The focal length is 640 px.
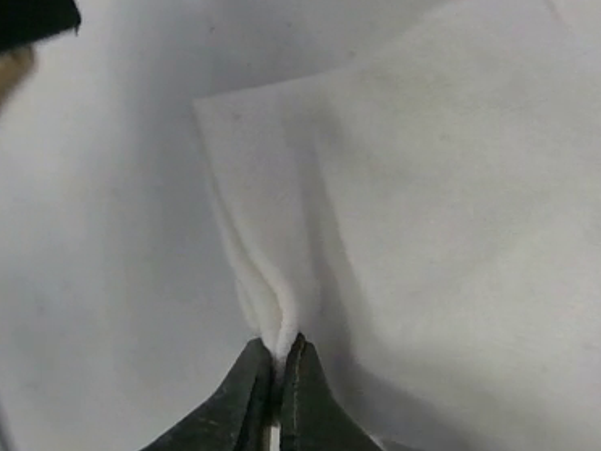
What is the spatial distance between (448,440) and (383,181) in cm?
5.9

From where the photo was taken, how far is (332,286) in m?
0.157

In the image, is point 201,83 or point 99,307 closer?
point 201,83

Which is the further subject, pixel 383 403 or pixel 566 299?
pixel 383 403

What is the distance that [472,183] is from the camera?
0.130m

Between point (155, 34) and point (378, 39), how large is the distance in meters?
0.099

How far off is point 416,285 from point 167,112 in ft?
0.375

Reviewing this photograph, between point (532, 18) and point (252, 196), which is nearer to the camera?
point (532, 18)

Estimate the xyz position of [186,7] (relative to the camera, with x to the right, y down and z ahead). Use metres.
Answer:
(-0.036, -0.069, 0.207)

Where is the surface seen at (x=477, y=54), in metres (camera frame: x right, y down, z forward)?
(0.036, -0.035, 0.131)

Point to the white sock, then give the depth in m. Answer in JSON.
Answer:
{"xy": [503, 231], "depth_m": 0.125}

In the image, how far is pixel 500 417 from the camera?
0.124m

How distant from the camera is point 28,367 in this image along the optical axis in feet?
0.980

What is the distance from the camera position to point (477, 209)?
12.9 cm

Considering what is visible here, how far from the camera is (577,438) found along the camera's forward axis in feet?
0.371

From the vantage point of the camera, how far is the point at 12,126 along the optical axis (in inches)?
12.38

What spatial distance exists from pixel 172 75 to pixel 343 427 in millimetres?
153

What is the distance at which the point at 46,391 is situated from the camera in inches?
11.20
